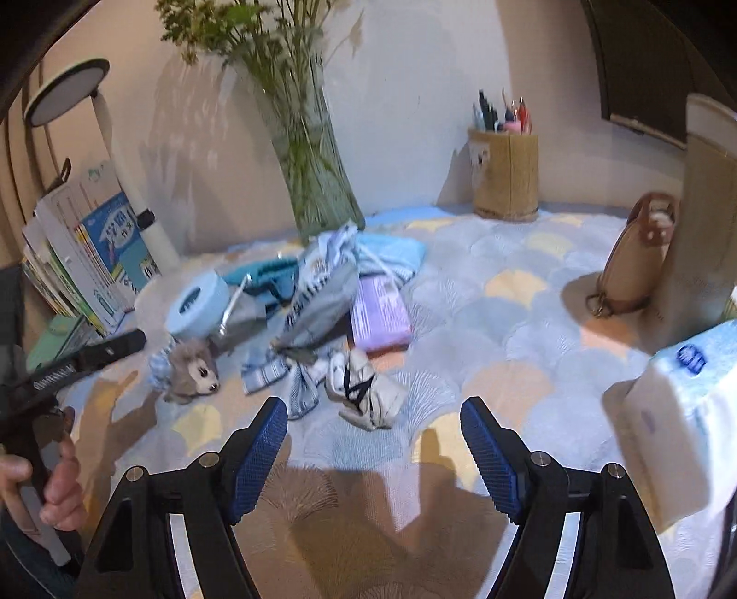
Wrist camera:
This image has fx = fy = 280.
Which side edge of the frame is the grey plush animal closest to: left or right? left
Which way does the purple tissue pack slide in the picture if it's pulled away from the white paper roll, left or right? right
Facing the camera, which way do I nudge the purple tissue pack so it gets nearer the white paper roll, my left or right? right
